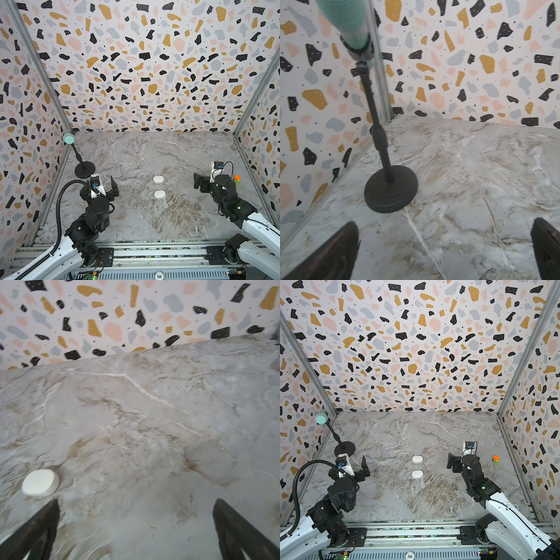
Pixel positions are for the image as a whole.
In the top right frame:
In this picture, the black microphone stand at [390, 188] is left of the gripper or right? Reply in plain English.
From the hand's current position, the black microphone stand at [390, 188] is to the left.
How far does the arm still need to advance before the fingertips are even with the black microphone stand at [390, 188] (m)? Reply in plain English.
Ignoring sideways offset, the black microphone stand at [390, 188] is ahead of the fingertips along the approach axis by 0.22 m.
